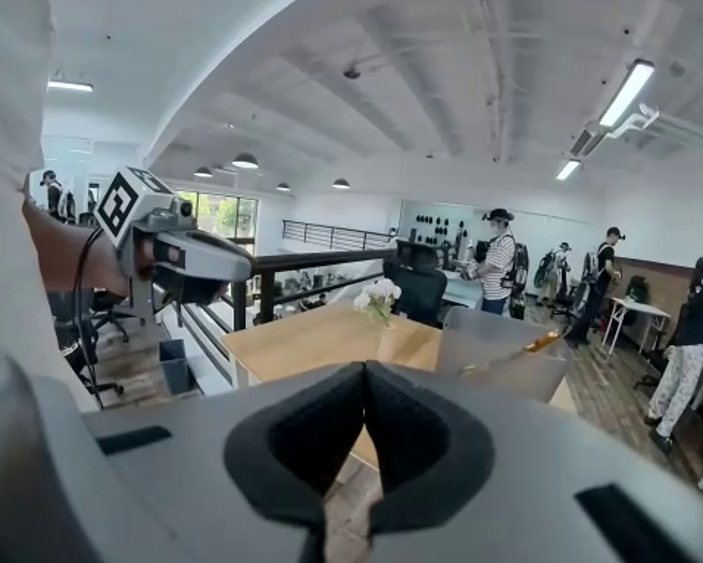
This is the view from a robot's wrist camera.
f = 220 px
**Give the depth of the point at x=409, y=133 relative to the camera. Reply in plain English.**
Somewhere near 450 cm.

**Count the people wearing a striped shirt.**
Just one

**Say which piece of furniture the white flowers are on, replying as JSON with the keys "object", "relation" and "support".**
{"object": "white flowers", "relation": "on", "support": "wooden table"}

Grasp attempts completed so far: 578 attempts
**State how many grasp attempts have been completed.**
So far, 578 grasp attempts have been completed.

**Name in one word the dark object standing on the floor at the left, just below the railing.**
Bin

